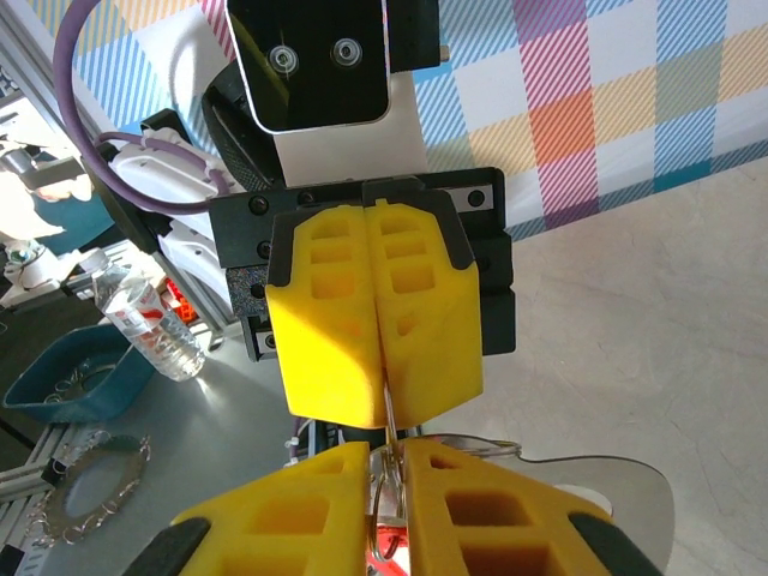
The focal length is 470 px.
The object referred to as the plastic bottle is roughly 22.6 centimetres long.
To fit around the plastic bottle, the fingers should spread 6.8 centimetres.
